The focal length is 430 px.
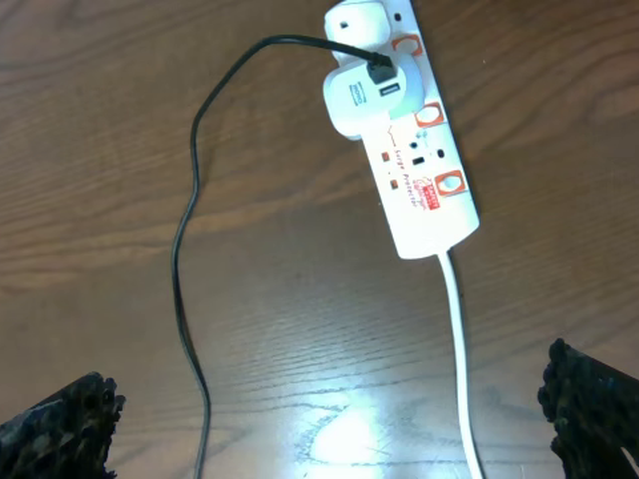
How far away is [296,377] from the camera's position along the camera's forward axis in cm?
38.5

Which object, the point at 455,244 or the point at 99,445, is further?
the point at 455,244

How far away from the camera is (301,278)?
37.8cm

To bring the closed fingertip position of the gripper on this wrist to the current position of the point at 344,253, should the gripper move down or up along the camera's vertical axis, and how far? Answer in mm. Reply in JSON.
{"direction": "up", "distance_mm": 23}

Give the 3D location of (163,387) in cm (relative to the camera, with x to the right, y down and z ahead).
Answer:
(-15.2, 14.4, 41.5)

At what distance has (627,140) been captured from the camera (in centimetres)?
32.1

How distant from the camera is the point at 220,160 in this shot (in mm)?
387

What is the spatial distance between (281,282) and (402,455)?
7.11 inches

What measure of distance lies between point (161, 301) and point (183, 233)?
70 millimetres

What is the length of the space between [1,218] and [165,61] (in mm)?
244

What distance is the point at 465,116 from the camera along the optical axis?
342mm

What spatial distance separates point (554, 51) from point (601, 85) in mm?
43

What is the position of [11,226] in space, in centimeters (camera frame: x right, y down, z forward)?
(-32.2, -1.3, 44.1)

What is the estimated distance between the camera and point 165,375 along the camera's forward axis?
1.356 ft

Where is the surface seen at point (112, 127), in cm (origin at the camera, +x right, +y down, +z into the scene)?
(-19.9, -10.8, 40.8)

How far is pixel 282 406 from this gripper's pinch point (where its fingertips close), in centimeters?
31.9

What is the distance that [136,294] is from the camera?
41.4 centimetres

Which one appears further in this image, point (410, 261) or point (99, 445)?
point (410, 261)

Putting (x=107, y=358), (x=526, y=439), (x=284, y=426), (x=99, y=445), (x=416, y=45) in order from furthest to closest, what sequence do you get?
1. (x=107, y=358)
2. (x=284, y=426)
3. (x=526, y=439)
4. (x=416, y=45)
5. (x=99, y=445)

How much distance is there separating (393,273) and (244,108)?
0.635ft

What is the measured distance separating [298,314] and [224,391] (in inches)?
4.16

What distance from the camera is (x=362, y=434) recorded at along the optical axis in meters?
0.376

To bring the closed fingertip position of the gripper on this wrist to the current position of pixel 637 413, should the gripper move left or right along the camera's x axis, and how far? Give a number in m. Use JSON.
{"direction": "right", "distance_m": 0.050}

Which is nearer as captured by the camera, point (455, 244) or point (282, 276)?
point (455, 244)

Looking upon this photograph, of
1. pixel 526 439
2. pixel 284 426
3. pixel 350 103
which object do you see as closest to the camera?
pixel 350 103

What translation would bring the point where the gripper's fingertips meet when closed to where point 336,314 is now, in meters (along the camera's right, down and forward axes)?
(0.016, 0.030, 0.279)

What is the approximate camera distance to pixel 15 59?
426mm
